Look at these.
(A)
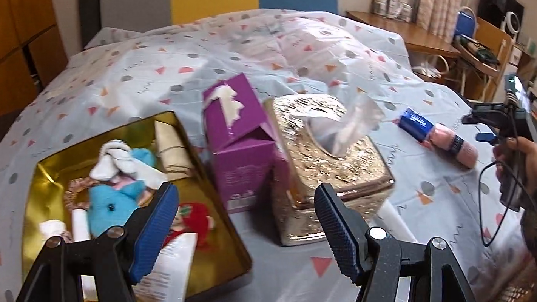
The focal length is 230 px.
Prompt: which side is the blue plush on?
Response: left

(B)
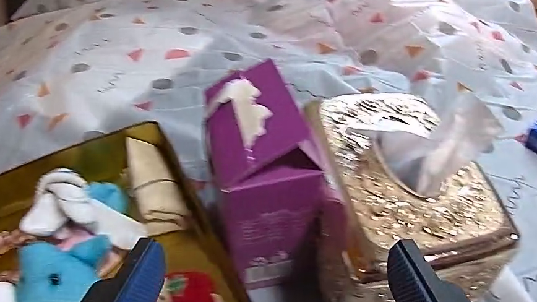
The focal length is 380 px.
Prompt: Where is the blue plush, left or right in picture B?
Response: left

